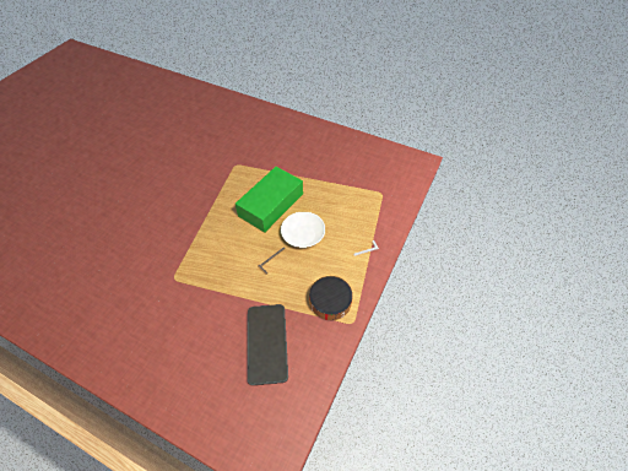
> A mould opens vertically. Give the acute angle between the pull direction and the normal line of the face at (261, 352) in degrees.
0
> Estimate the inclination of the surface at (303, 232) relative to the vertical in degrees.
89
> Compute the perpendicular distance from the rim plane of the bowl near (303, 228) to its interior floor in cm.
2.2
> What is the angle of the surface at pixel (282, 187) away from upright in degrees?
90
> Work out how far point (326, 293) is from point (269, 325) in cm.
12.7
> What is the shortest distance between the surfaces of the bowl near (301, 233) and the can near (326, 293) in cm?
8.3
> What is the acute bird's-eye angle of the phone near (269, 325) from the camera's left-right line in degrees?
85
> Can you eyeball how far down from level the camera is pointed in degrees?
54
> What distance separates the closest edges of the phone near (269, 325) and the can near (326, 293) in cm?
5.0
